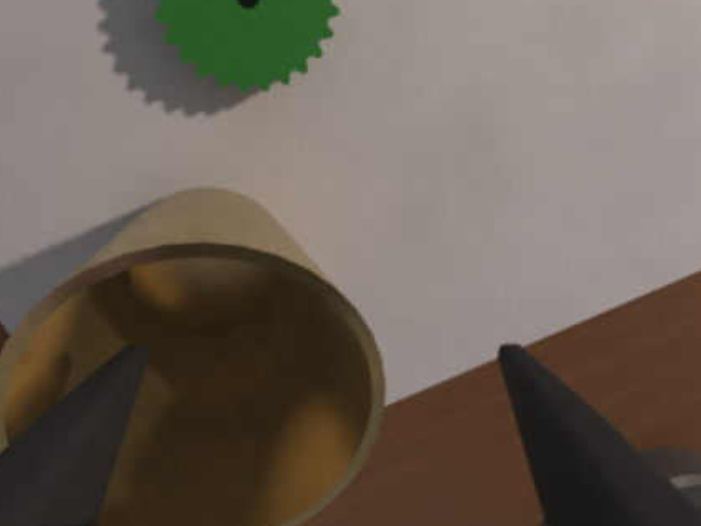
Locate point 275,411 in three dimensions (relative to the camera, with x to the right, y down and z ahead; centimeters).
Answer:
(-2.2, 4.2, 15.0)

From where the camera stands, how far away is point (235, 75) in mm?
136

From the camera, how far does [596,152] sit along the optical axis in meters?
0.192

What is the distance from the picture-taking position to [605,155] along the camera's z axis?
193 mm

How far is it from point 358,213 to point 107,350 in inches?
3.54

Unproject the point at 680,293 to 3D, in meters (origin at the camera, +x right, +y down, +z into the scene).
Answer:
(0.140, 0.012, 0.231)

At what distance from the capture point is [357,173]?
0.173 meters

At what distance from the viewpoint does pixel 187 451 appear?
0.469ft

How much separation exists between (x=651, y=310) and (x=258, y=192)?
0.176m

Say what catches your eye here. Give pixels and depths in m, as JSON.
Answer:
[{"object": "cup", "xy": [215, 380], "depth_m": 0.165}]

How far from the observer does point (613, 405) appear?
0.822 feet

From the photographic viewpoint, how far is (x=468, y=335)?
0.700ft

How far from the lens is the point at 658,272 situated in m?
0.223
